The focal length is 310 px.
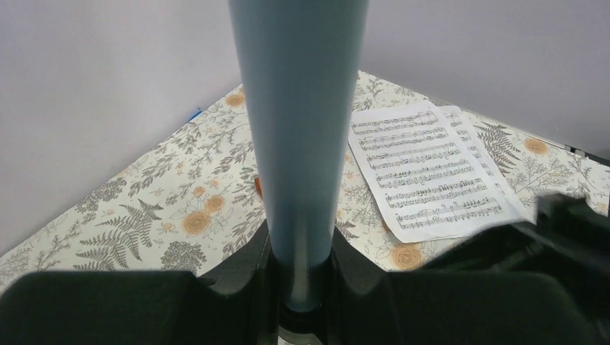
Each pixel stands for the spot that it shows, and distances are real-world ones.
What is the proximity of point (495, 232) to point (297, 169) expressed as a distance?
13.4cm

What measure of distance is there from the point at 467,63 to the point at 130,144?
673 mm

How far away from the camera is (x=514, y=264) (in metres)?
0.14

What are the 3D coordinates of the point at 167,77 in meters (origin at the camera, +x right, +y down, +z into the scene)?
(-0.239, -0.170, 0.528)

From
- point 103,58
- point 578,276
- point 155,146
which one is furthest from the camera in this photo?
point 155,146

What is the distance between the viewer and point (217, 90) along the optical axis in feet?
2.12

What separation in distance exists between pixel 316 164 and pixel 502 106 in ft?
2.42

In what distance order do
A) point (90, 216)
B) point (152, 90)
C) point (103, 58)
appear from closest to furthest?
point (103, 58), point (90, 216), point (152, 90)

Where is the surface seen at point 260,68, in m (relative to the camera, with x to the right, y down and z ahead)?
(-0.007, -0.017, 0.049)

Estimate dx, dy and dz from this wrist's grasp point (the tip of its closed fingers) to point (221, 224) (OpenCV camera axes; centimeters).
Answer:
(-12.6, 5.5, 31.7)

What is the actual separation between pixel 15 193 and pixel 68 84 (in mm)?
164

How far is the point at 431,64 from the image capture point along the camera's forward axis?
2.240ft

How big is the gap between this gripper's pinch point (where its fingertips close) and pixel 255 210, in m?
0.34

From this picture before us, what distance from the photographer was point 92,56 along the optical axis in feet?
1.35

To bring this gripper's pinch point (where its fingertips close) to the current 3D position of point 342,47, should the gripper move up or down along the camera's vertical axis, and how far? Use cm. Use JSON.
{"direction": "up", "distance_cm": 3.9}

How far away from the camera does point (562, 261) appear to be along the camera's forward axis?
12.4 centimetres

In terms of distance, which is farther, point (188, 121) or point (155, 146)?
point (188, 121)

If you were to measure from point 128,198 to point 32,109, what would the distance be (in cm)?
17.2

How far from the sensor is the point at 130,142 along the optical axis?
52.5 centimetres

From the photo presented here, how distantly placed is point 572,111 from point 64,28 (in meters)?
0.84

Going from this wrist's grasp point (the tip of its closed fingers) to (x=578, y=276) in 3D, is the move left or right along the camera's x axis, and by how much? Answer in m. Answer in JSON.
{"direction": "right", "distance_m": 0.106}

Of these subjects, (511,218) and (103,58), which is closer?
(103,58)

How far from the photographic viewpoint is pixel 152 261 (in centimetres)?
42.8

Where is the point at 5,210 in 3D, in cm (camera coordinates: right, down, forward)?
(-40.3, 4.7, 41.0)

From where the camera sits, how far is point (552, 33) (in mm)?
532

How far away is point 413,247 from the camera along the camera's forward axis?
44.8cm
